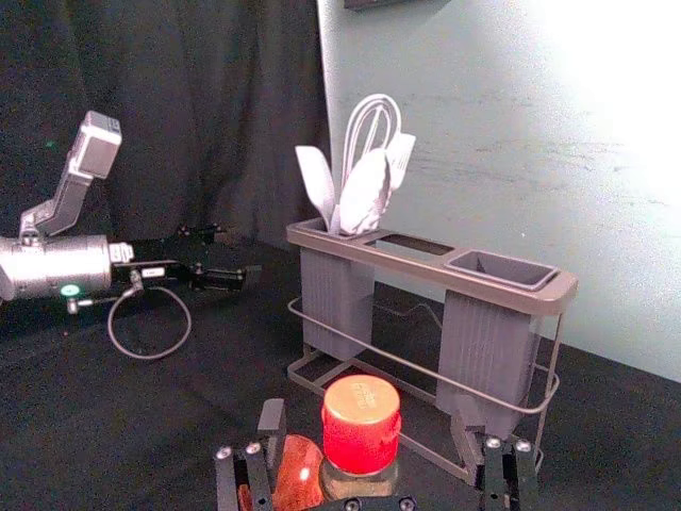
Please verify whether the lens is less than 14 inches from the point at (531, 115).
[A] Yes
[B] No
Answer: B
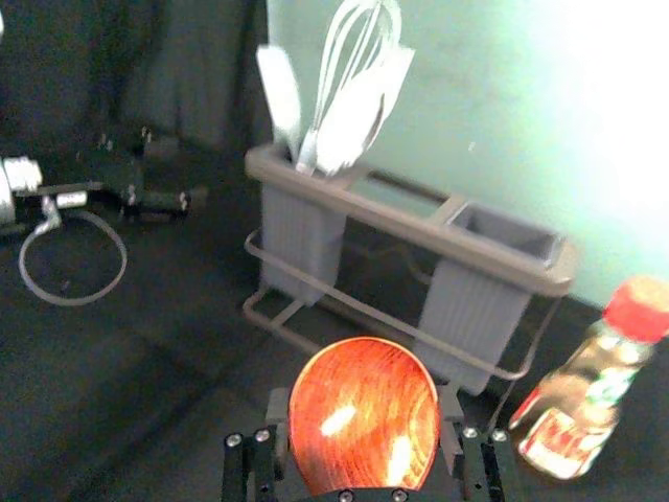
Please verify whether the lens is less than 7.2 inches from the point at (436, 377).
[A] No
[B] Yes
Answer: A
